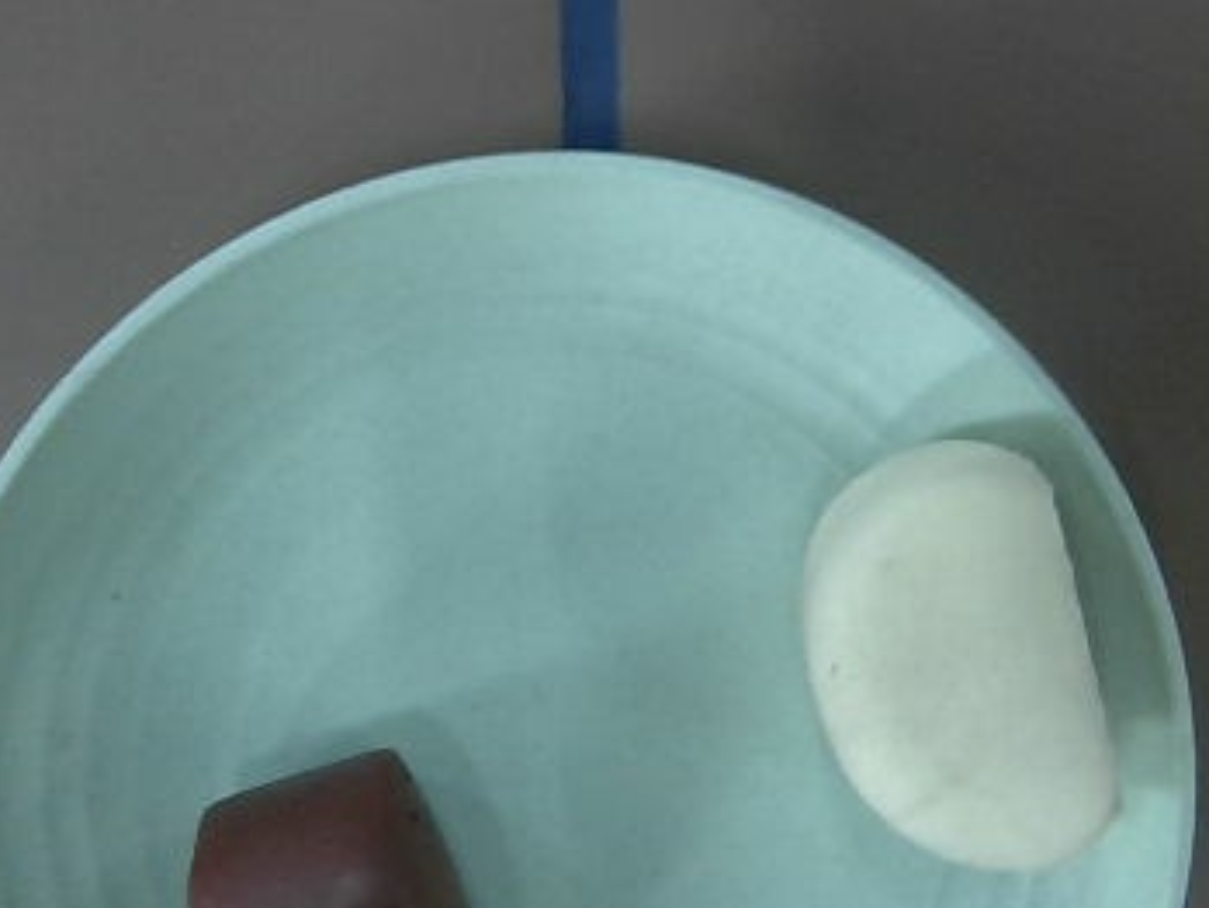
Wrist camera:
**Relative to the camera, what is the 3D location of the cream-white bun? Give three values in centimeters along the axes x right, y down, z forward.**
(5.4, 3.3, 23.6)

